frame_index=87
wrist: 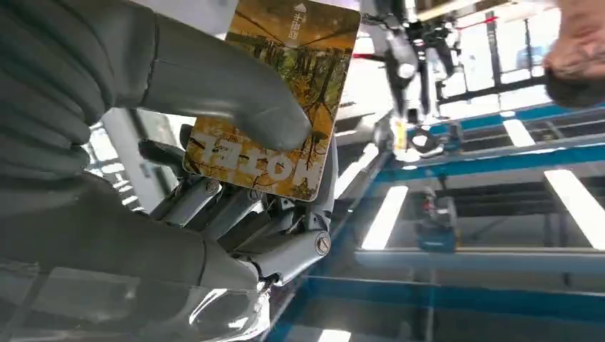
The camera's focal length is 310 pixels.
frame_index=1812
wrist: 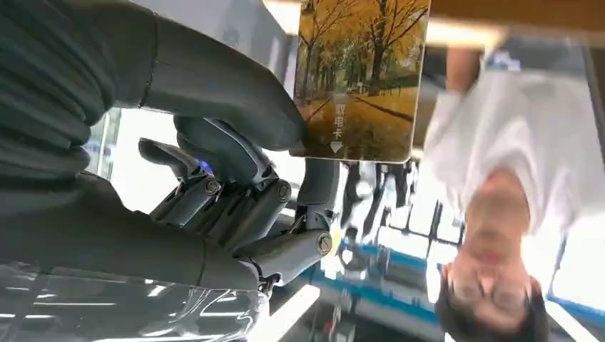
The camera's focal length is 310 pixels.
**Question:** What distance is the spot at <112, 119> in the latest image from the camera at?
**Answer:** 9.6 ft

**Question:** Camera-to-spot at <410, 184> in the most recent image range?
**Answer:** 14.0 ft

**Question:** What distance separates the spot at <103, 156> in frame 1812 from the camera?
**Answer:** 9.7 ft

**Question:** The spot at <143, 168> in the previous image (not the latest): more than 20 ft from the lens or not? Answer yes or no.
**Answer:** no

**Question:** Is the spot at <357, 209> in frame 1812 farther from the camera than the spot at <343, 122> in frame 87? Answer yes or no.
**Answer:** no

